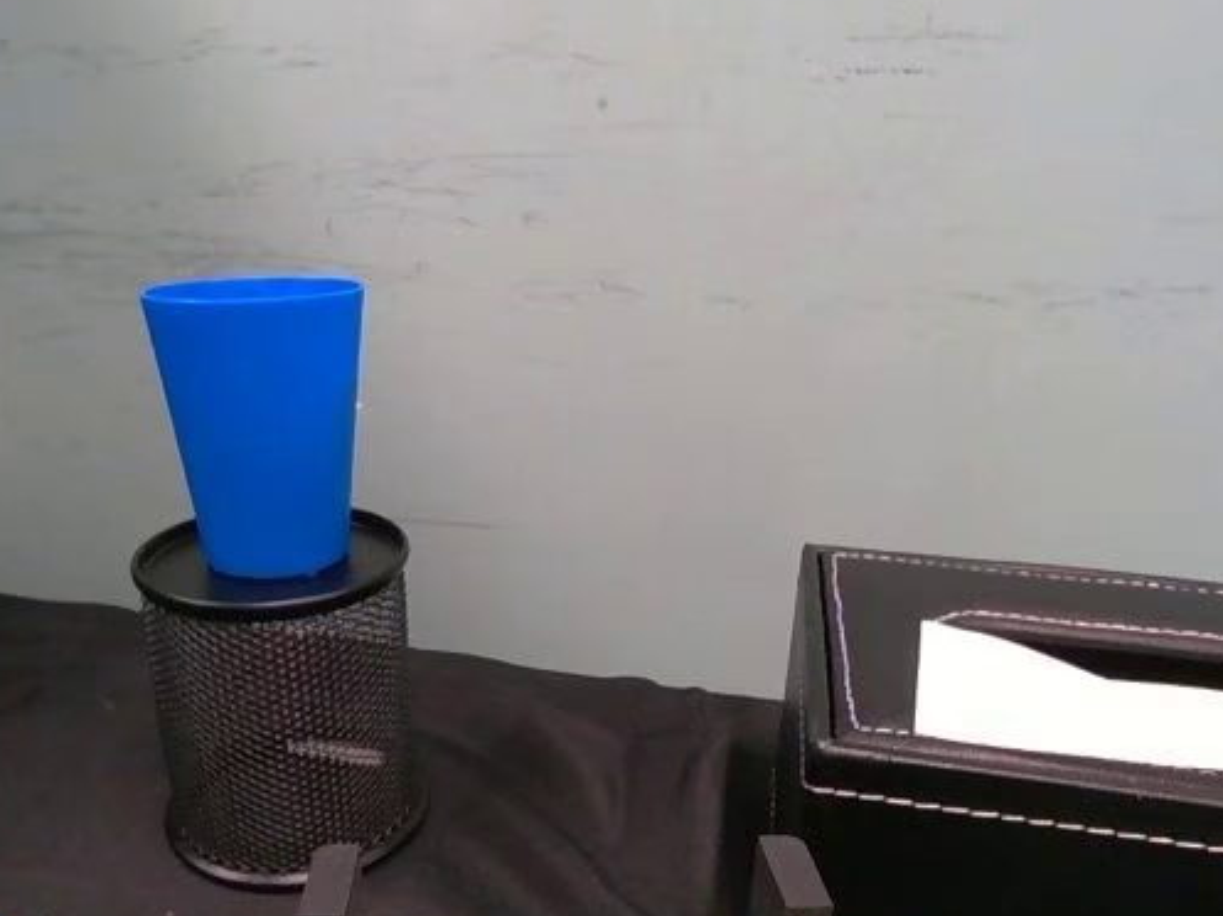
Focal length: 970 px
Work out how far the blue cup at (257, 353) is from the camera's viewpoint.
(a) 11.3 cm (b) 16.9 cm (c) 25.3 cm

c

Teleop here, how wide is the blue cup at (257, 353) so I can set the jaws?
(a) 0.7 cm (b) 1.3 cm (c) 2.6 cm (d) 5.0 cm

d

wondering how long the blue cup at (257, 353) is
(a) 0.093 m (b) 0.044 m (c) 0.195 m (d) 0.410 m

a

